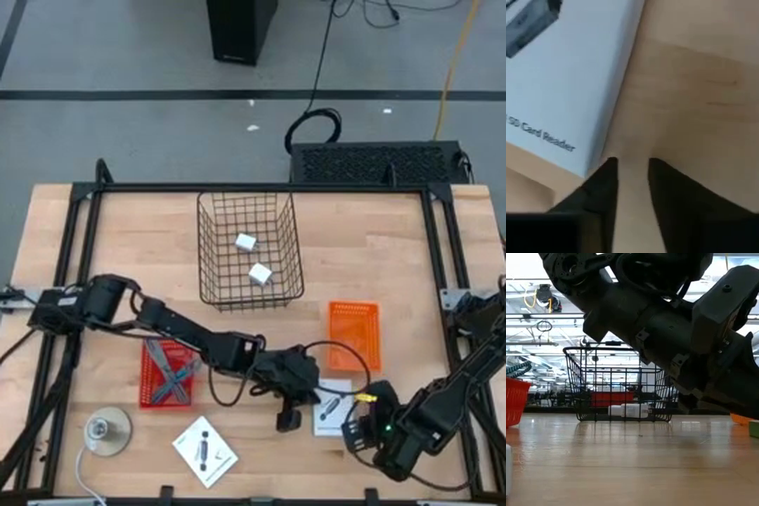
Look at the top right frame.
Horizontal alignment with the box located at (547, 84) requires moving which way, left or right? Left
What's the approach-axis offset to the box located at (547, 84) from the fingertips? 0.6 centimeters
